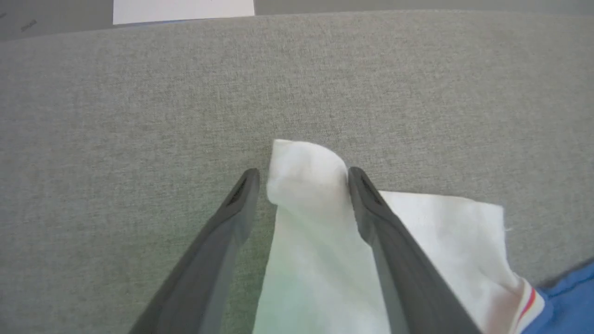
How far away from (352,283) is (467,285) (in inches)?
2.48

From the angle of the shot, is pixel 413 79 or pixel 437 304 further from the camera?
pixel 413 79

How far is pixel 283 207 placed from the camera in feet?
0.377

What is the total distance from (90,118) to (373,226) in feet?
0.476

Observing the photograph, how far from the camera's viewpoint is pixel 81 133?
0.367 ft

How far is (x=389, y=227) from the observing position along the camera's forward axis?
0.074 meters

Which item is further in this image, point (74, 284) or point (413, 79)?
point (413, 79)

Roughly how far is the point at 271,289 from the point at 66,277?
0.321 ft

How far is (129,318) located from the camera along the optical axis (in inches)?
3.95

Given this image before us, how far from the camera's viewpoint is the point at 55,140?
11.0cm

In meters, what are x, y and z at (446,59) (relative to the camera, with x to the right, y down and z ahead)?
(0.094, -0.062, 0.139)

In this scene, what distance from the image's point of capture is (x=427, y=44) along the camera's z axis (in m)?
0.141

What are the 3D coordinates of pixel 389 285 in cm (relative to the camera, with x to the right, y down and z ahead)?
(2.6, 3.6, 6.3)

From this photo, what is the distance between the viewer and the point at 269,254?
0.368 ft

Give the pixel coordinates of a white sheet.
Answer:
(183,9)

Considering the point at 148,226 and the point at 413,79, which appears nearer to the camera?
the point at 148,226

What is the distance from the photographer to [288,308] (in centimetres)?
10.7

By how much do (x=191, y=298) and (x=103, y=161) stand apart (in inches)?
3.79
